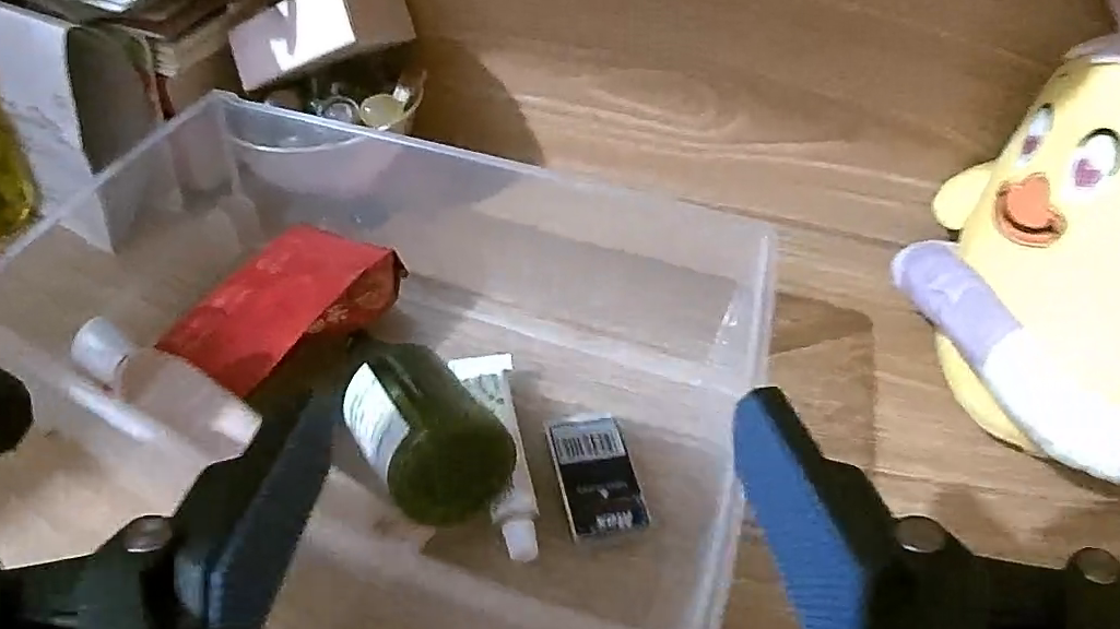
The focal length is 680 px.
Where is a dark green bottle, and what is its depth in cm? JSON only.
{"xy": [431, 434], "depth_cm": 18.7}
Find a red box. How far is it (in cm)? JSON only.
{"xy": [283, 307], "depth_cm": 24.9}
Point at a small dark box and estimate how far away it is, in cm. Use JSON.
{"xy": [597, 478], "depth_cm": 22.4}
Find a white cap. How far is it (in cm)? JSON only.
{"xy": [98, 349], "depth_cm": 20.1}
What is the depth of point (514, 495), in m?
0.206
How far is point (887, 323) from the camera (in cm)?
30.2
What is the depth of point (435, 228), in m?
0.290
